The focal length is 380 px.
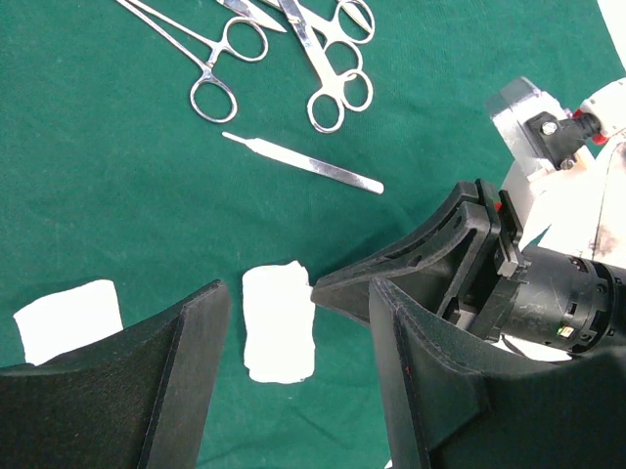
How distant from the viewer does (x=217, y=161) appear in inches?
9.32

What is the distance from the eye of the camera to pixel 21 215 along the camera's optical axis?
197 mm

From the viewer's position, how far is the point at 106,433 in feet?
0.20

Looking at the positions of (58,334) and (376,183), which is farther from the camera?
(376,183)

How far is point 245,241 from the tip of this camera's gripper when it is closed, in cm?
11.2

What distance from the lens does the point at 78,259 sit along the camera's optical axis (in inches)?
8.35

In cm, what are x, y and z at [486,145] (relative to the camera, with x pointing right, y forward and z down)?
(14.8, 33.1, -8.2)

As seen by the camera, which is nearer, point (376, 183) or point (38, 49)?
point (38, 49)

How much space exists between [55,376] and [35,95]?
199 millimetres

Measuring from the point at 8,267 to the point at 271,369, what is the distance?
16.9 cm

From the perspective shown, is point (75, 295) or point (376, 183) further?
point (376, 183)

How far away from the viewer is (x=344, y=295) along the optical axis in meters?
0.25

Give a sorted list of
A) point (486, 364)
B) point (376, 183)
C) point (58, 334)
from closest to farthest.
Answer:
1. point (486, 364)
2. point (58, 334)
3. point (376, 183)

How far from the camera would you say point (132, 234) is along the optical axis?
22.2 cm

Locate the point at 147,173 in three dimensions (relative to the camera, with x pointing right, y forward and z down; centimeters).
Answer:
(-9.8, 22.1, -3.8)

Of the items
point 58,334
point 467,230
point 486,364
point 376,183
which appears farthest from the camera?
point 376,183

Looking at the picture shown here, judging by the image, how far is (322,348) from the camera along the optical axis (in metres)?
0.29

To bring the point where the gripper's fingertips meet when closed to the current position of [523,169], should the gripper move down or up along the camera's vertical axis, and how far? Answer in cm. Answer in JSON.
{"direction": "up", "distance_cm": 5.2}

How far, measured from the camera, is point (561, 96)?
363 millimetres

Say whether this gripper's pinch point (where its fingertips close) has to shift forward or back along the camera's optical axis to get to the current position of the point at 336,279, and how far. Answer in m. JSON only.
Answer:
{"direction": "forward", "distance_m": 0.101}

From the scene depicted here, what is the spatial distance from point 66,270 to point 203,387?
0.14m

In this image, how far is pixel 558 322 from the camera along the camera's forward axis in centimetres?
20.3

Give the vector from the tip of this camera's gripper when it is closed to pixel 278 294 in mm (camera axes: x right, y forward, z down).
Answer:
(-19, 117, 20)

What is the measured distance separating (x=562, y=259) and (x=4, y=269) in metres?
0.30

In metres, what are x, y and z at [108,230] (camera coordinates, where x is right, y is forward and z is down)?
(-0.118, 0.216, -0.005)

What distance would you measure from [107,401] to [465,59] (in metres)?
0.34

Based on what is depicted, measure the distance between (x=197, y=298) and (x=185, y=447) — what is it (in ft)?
0.13
